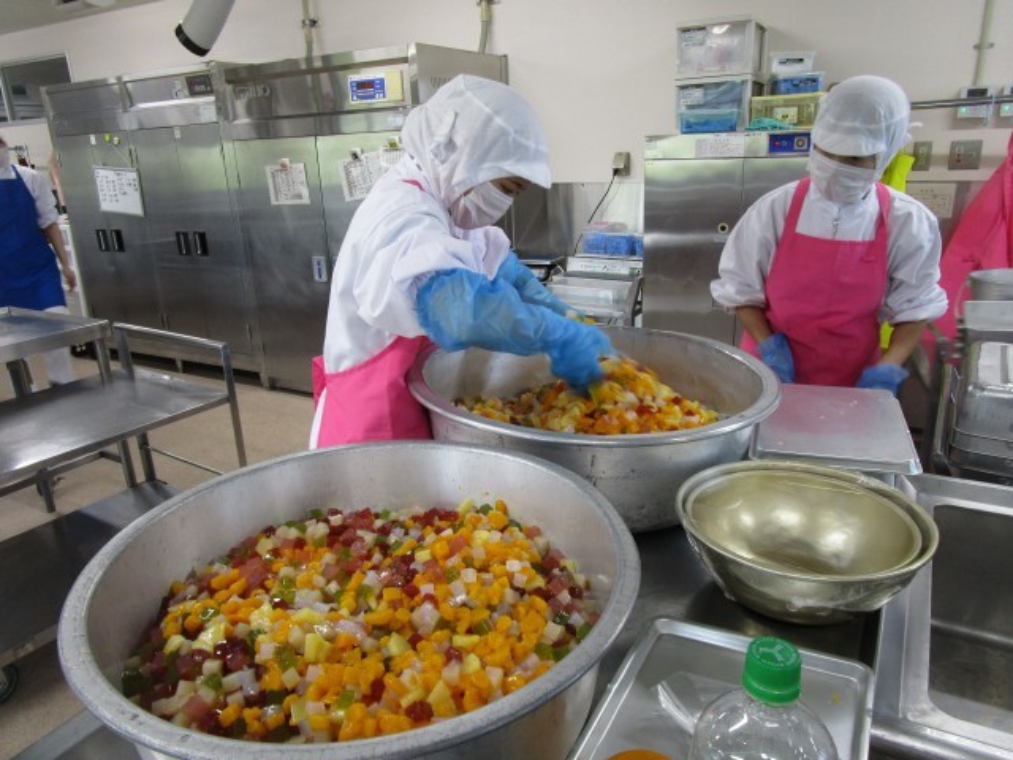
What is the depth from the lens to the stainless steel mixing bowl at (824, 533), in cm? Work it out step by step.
Edge pixels: (675, 508), (938, 546)
Real span parallel to the image plane ≈ 38.1 cm
Span in the image = sqrt((938 - 675)^2 + (546 - 508)^2) = 266 px
Focal length ≈ 670 px
Distance = focal length * real span / span in the image = 670 * 38.1 / 266 = 96.0 cm
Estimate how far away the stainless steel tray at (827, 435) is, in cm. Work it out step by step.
Edge pixels: (755, 438), (917, 452)
Real span parallel to the image plane ≈ 31.1 cm
Span in the image = sqrt((917 - 755)^2 + (452 - 438)^2) = 163 px
Distance = focal length * real span / span in the image = 670 * 31.1 / 163 = 127.8 cm
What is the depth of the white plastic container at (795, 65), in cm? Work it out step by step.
Edge pixels: (769, 63), (814, 61)
Real span parallel to the image plane ≈ 21.7 cm
Span in the image = sqrt((814 - 769)^2 + (63 - 61)^2) = 45 px
Distance = focal length * real span / span in the image = 670 * 21.7 / 45 = 323.1 cm
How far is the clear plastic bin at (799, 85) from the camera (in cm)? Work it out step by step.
Edge pixels: (769, 85), (823, 82)
Real span parallel to the image plane ≈ 26.1 cm
Span in the image = sqrt((823 - 769)^2 + (85 - 82)^2) = 54 px
Distance = focal length * real span / span in the image = 670 * 26.1 / 54 = 323.8 cm
